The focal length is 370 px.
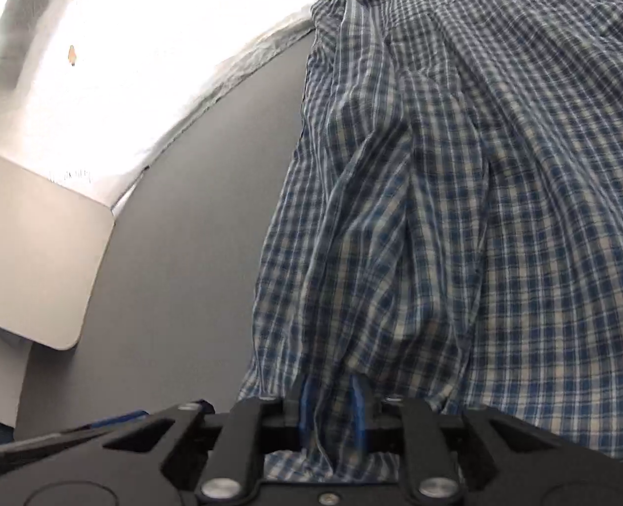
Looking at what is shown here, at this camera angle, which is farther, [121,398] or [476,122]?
[121,398]

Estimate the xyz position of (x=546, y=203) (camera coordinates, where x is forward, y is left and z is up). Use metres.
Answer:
(0.168, -0.124, 0.029)

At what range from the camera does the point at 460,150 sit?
20.8 cm

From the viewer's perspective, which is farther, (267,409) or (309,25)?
(309,25)

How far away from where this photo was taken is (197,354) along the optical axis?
0.34 meters

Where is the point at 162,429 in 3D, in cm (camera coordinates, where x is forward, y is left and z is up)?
(7.7, 3.7, -4.1)

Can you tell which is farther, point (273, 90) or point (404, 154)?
point (273, 90)

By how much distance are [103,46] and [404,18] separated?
59.3 cm

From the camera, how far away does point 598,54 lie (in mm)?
166

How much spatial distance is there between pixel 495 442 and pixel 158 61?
0.80 meters

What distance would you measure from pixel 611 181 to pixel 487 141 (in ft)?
0.28

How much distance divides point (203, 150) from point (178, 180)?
0.227 feet

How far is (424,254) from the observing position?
177 mm

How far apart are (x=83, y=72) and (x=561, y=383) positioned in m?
0.91

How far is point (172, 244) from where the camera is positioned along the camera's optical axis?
1.627 feet

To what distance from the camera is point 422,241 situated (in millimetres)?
180

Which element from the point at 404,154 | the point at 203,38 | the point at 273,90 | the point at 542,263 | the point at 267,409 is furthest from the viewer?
the point at 203,38

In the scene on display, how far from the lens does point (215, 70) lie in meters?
0.67

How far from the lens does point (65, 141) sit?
0.76 metres

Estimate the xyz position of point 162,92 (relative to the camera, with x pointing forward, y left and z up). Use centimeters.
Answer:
(71.1, 32.6, 35.5)

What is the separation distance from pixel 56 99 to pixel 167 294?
0.65 m

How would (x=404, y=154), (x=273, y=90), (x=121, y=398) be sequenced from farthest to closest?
(x=273, y=90), (x=121, y=398), (x=404, y=154)

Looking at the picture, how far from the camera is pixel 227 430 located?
7.4 centimetres
